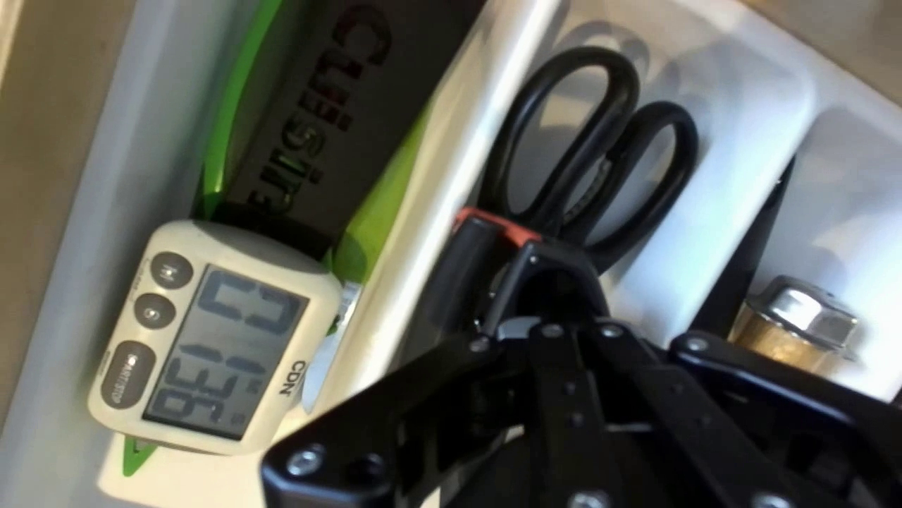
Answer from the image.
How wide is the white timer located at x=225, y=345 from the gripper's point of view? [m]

0.062 m

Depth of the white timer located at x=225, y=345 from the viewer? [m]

0.175 m

